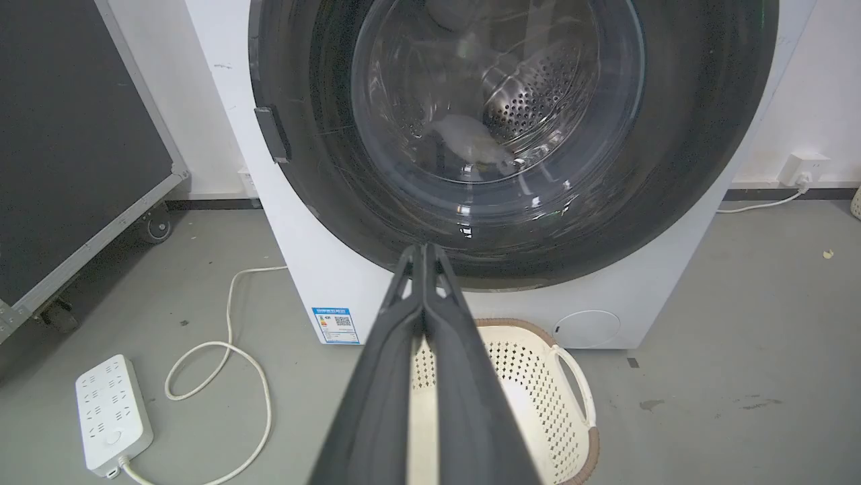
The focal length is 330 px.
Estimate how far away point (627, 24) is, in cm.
29.6
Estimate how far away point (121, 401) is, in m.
0.585
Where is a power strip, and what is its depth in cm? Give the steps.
Position in the image: (111, 411)
Opposite edges: (80, 427), (145, 406)
Span in the image = sqrt((145 - 80)**2 + (427 - 406)**2) = 68 px
Physical span ~ 11.7 cm
Depth = focal length * physical span / span in the image = 330 * 11.7 / 68 = 56.8 cm
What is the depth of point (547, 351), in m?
0.491
